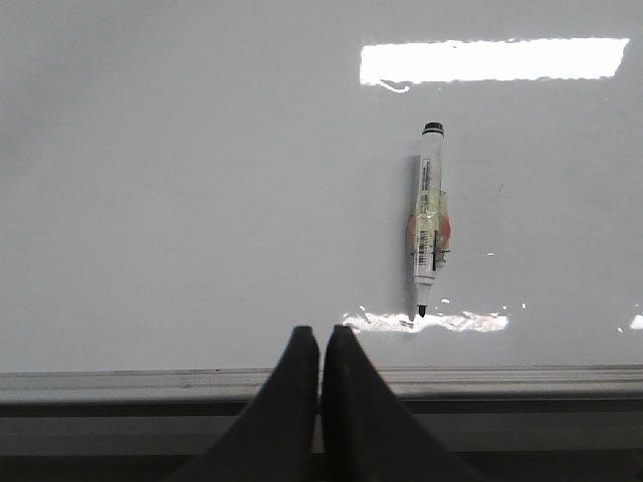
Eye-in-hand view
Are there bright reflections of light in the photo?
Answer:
yes
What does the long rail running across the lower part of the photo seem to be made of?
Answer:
metal
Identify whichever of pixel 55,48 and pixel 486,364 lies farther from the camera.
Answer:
Pixel 55,48, it's more distant.
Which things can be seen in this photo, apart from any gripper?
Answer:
a pen-like marker, a pale glossy surface, a metallic-looking rail
